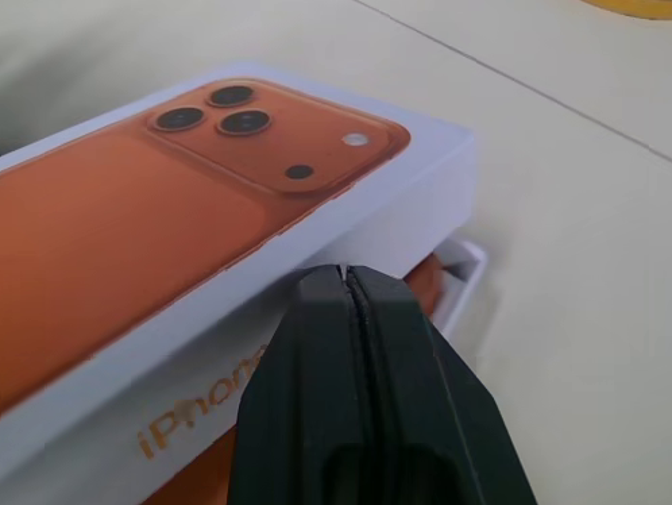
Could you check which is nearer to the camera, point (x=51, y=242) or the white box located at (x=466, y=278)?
point (x=51, y=242)
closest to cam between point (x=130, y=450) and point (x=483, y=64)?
point (x=130, y=450)
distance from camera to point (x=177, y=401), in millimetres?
~86 millimeters
